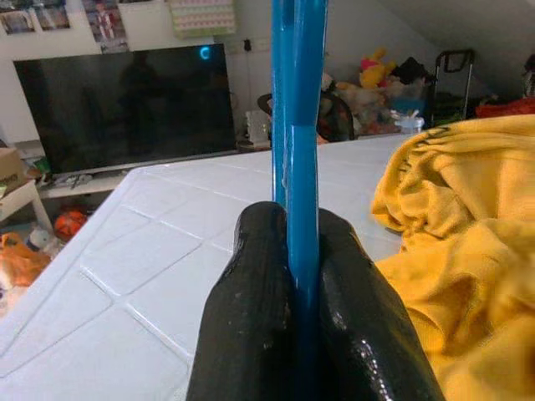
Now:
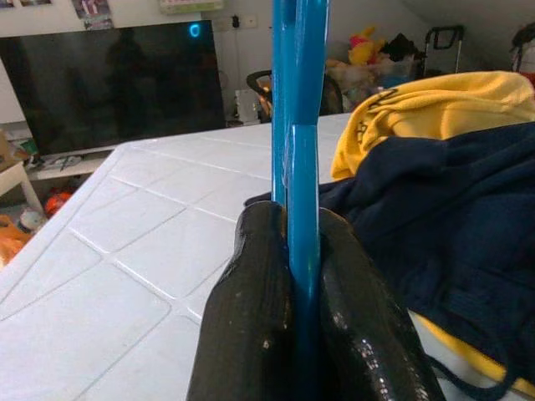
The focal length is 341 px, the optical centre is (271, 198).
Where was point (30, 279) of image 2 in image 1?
[36, 326]
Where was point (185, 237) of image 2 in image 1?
[201, 279]
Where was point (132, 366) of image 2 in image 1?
out of view
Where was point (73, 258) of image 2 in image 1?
[82, 301]
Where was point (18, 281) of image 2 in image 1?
[24, 328]
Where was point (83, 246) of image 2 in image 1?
[93, 287]
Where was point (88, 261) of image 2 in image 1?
[98, 305]
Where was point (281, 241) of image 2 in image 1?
on the gripper
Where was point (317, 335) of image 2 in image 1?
on the gripper
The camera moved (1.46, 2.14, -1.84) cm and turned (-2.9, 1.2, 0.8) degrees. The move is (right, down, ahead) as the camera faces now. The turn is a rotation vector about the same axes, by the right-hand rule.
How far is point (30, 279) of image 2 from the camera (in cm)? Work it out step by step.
In image 1: (36, 326)
Lens distortion: small
Corrected for the turn = (36, 326) rotated by (2.9, -1.2, -0.8) degrees = (31, 312)
Shift in y = 312 - 279 = 33 px
Pixels from centre = 312 - 198 = 114 px
Depth = (focal length · move down - pixels from centre · move ahead) / shift = (341 · 2.14 - 114 · (-1.84)) / 33 = (729.74 - (-209.76)) / 33 = 939.5 / 33 = 28.5 cm
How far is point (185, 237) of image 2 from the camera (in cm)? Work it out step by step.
In image 1: (201, 279)
Lens distortion: small
Corrected for the turn = (201, 279) rotated by (2.9, -1.2, -0.8) degrees = (195, 262)
Shift in y = 262 - 237 = 25 px
Pixels from centre = 262 - 198 = 64 px
Depth = (focal length · move down - pixels from centre · move ahead) / shift = (341 · 2.14 - 64 · (-1.84)) / 25 = (729.74 - (-117.76)) / 25 = 847.5 / 25 = 33.9 cm
